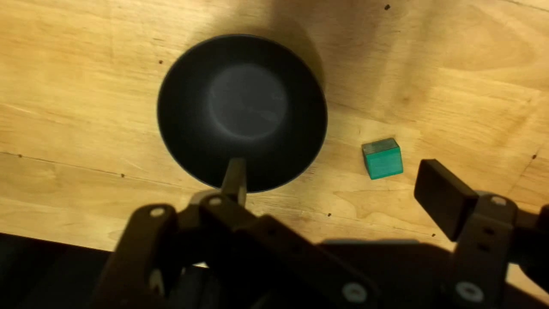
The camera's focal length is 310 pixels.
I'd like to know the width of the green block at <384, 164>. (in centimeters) 4.5 centimeters
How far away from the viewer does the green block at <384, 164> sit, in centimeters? The depth is 39.6 centimeters.
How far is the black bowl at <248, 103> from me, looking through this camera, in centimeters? Somewhere near 38.0 centimeters.
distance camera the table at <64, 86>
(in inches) Looks like 15.0 inches.
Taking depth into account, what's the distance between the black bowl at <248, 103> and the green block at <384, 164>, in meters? Close to 0.185 meters.
